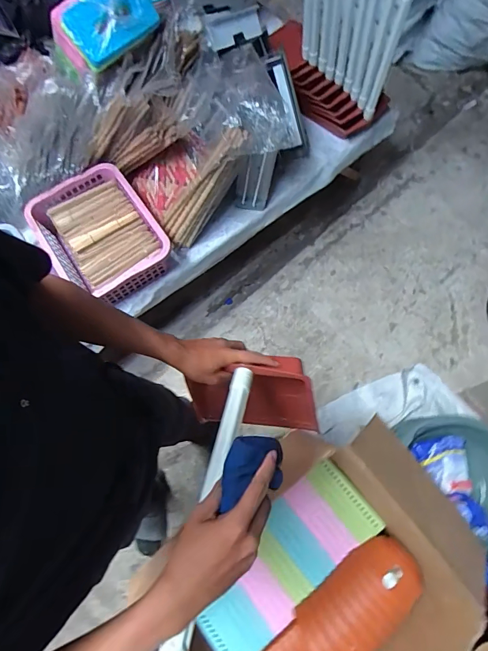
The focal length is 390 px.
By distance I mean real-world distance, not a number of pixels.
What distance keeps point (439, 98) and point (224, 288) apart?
142.1 cm

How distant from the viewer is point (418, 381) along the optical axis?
4.869 feet

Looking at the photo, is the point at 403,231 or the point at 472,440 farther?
the point at 403,231

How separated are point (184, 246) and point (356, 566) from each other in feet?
3.48

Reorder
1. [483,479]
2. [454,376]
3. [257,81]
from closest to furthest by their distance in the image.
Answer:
[257,81] → [483,479] → [454,376]

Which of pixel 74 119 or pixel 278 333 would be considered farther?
pixel 278 333

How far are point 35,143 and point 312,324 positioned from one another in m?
1.12

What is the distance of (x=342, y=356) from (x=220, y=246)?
68.2 cm

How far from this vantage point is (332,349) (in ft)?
5.16

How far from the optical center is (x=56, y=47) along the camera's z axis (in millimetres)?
1068

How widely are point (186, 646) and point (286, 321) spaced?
127.3 cm

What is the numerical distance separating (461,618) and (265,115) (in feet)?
4.20

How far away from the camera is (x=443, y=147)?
180.6 cm

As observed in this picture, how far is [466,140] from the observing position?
180.4 cm

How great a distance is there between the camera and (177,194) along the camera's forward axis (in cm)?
116.2

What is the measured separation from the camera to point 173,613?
0.38m

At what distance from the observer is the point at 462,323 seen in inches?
62.37

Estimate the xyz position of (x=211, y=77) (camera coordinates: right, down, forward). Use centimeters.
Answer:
(-9.2, -70.9, 111.0)

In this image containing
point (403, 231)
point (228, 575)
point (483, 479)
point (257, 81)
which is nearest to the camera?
point (228, 575)

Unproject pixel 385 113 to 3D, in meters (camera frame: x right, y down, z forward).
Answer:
(0.499, -0.748, 1.372)

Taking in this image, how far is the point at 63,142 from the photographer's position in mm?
1111

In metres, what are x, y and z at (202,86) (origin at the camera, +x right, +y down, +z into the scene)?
(-0.116, -0.666, 1.079)

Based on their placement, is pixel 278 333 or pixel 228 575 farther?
pixel 278 333
